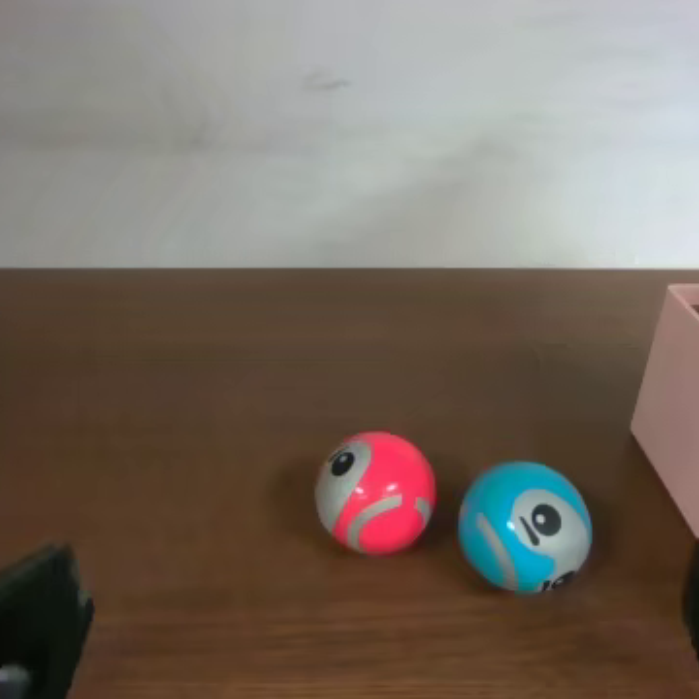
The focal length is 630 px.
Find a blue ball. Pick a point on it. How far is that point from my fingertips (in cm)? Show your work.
Where the fingertips would meet: at (386, 573), depth ≈ 9.5 cm
Blue ball: at (527, 525), depth ≈ 26.7 cm
Ahead = object depth − fingertip depth = 26.7 − 9.5 = 17.2 cm
Right of the fingertips ≈ 5.8 cm
Down from the fingertips ≈ 4.0 cm
Straight-line distance = √(ahead² + right² + down²) = √(17.2² + 5.8² + 4.0²) = 18.6 cm
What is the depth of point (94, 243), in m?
0.61
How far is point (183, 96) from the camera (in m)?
0.54
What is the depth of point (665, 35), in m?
0.53
